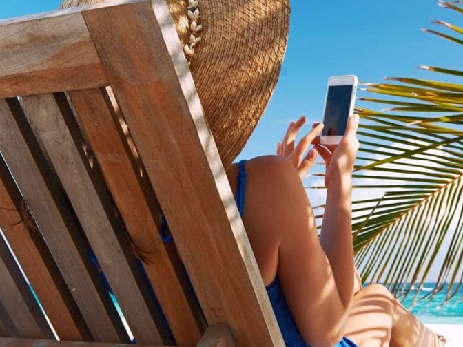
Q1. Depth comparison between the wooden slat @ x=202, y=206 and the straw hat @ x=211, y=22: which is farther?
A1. straw hat

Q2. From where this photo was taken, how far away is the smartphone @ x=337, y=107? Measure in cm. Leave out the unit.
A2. 183.6

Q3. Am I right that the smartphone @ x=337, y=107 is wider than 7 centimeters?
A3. no

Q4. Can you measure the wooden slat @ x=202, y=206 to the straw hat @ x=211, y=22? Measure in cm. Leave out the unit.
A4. 36.7

